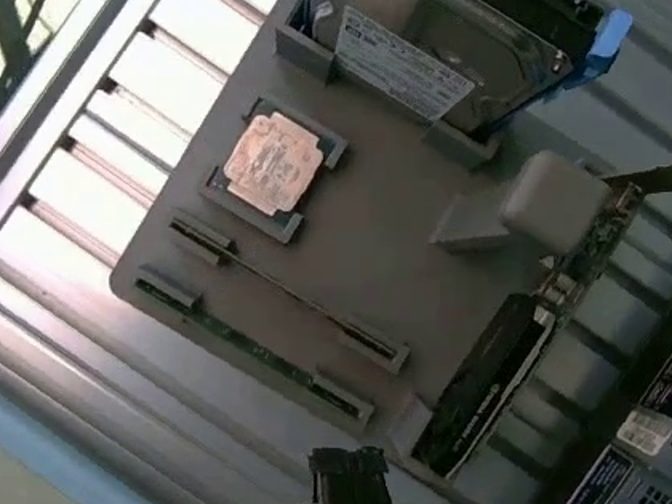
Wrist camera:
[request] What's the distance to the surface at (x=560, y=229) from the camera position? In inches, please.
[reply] 8.7 inches
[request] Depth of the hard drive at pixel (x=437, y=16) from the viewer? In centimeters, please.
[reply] 22.5 centimeters
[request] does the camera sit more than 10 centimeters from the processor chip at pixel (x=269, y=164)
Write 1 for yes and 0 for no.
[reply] 1
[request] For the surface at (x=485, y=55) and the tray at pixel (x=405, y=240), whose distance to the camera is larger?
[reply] the tray at pixel (x=405, y=240)
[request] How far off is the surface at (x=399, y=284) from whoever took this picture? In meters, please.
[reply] 0.351 meters
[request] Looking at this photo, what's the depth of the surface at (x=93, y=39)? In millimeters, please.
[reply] 351 millimeters
